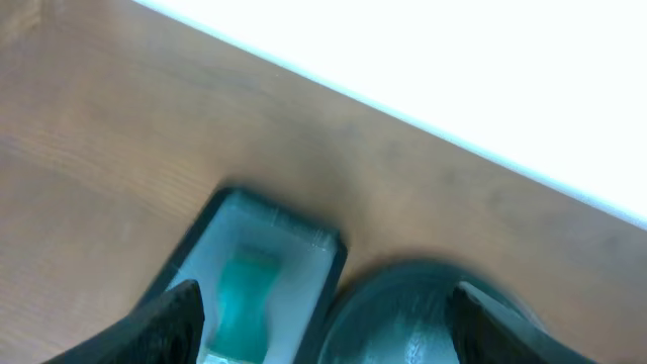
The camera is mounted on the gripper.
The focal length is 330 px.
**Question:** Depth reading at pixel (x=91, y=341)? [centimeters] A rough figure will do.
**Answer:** 6 cm.

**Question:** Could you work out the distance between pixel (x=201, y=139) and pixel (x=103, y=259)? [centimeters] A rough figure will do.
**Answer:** 21 cm.

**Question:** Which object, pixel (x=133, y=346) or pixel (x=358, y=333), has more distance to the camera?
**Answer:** Pixel (x=358, y=333).

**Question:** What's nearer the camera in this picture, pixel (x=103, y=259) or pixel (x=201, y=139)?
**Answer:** Pixel (x=103, y=259).

